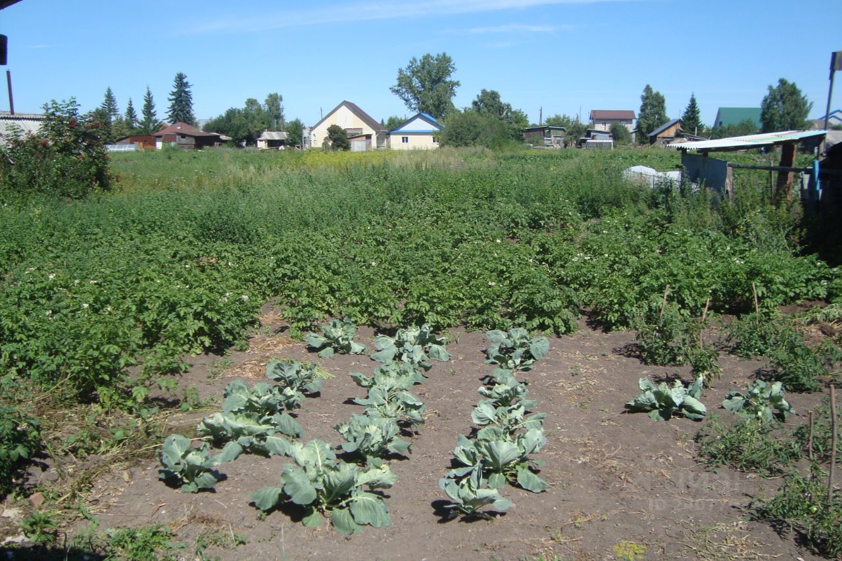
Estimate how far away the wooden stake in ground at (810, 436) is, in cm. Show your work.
Endpoints: (811, 410), (810, 461)
Real size ≈ 35.6 cm
Size in pixels = √((811 − 810)² + (461 − 410)²) = 51 px
Focal length ≈ 640 px
Distance from the camera = focal length × real size ÷ size in pixels = 640 × 35.6 ÷ 51 = 446.7 cm
